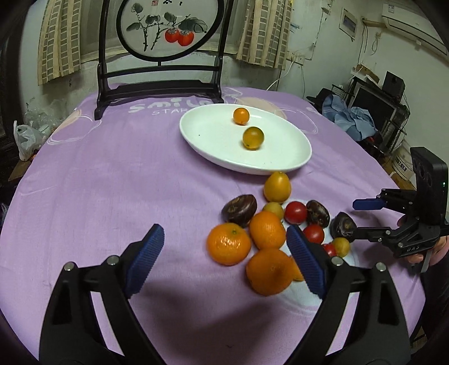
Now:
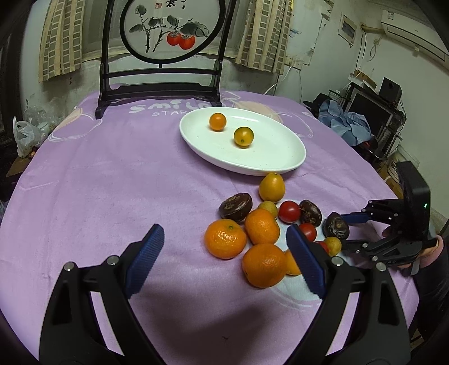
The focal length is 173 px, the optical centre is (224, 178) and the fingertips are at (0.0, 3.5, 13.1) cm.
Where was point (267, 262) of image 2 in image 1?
[272, 268]
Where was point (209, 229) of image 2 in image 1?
[212, 234]
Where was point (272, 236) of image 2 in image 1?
[278, 240]
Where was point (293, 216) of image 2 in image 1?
[300, 218]
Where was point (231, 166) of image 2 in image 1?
[234, 165]
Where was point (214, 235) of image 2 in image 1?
[216, 241]
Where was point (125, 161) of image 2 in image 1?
[124, 163]
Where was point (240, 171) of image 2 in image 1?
[244, 171]
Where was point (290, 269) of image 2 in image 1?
[297, 275]
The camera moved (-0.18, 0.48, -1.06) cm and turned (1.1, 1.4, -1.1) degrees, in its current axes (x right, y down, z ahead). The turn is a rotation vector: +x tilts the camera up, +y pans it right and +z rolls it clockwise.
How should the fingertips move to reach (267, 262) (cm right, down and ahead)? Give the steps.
Match in image 1: (272, 268)
Lens distortion: too large to triangulate
Depth by eye ~ 13.5 cm
Right of the camera ~ 3.7 cm
Down from the camera ~ 7.3 cm
From the fingertips = (right, down, depth) - fingertips = (3.7, 7.3, 13.5) - (0.0, 3.5, 13.1) = (3.7, 3.8, 0.4) cm
If I closed now, would that point be between the fingertips? no
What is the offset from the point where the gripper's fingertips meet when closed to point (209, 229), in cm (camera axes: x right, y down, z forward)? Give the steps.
Match in image 1: (212, 234)
Lens distortion: small
Corrected for the turn = (212, 234) rotated by (-1.1, -1.4, 1.1) degrees = (207, 238)
Shift in y = 238 - 229 = 9 px, too small to triangulate
Depth by eye ~ 16.5 cm
Right of the camera ~ -1.5 cm
Down from the camera ~ 5.1 cm
From the fingertips = (right, down, depth) - fingertips = (-1.5, 5.1, 16.5) - (0.0, 3.5, 13.1) = (-1.5, 1.6, 3.4) cm
If I closed now, would that point be between the fingertips? no
